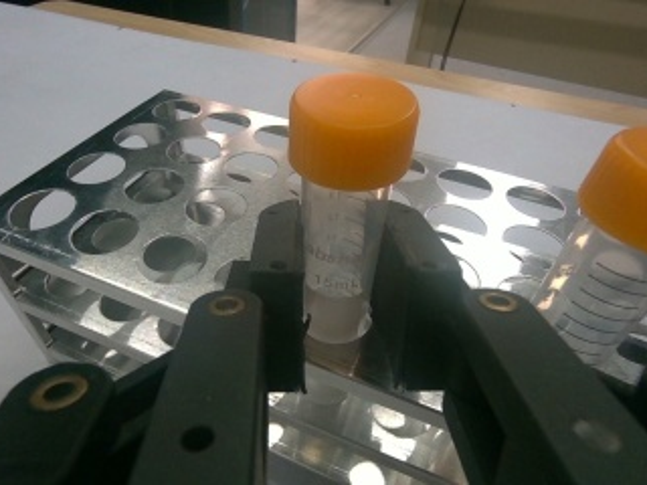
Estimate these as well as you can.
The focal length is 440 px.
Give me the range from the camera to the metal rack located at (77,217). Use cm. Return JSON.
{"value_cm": 12.6}
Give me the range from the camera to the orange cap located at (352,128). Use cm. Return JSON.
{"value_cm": 5.8}
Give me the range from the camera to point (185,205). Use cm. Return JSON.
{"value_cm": 13.3}
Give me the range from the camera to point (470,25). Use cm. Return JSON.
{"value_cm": 135.6}
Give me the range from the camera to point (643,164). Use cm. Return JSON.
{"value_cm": 6.3}
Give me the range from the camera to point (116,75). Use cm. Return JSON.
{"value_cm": 36.8}
